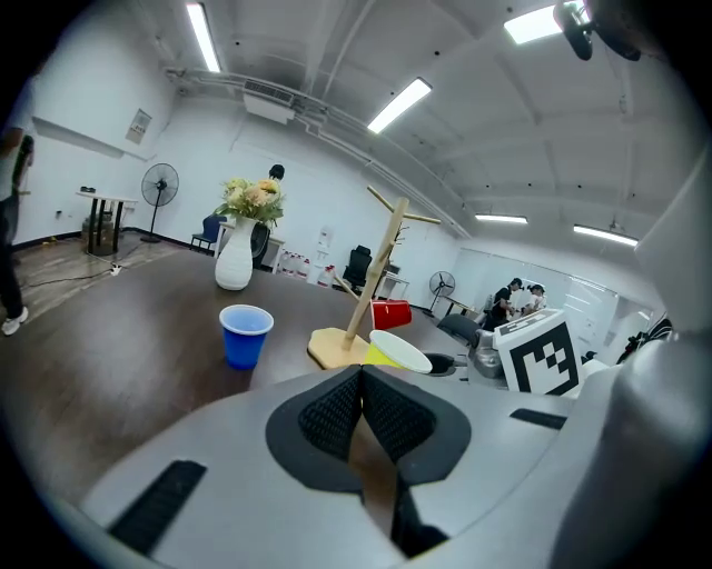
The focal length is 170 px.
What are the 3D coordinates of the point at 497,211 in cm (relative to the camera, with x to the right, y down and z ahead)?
(382.1, -192.8, 357.8)

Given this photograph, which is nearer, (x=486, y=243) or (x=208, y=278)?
(x=208, y=278)

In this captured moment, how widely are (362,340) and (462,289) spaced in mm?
4897

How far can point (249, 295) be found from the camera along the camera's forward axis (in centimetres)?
41.3

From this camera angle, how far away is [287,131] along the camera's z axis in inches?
94.22

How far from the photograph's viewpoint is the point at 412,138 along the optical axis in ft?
8.830

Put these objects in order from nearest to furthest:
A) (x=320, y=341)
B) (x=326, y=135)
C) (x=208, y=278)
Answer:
1. (x=320, y=341)
2. (x=208, y=278)
3. (x=326, y=135)

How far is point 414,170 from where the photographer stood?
11.195 feet

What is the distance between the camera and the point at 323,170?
113.24 inches

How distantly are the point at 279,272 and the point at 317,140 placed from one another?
2.663 metres

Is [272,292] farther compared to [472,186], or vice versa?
[472,186]

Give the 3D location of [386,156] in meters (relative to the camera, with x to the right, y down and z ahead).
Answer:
(0.635, -2.720, 3.086)

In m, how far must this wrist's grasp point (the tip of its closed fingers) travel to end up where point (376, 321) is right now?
0.191

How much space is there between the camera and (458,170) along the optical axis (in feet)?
10.108

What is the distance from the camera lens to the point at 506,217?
258.3 centimetres

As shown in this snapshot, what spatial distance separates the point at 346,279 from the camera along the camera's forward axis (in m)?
3.262

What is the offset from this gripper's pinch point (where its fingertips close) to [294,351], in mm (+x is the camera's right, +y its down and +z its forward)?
(-122, 73, 173)

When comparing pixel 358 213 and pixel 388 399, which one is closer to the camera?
pixel 388 399

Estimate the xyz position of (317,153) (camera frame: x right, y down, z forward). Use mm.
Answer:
(-757, -2484, 2734)

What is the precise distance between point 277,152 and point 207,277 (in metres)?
3.319

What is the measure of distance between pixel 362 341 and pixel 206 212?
11.732 ft

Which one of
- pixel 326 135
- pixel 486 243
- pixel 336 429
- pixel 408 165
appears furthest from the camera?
pixel 486 243

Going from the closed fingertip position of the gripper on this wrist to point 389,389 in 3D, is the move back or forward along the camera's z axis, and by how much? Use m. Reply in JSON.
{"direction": "back", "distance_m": 0.033}

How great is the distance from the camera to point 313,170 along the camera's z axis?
281.3 centimetres

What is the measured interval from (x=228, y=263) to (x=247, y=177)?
320.6 cm

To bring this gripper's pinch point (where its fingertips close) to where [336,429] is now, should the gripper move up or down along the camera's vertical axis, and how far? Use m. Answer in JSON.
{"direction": "down", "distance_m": 0.027}

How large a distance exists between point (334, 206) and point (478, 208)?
4.006 metres
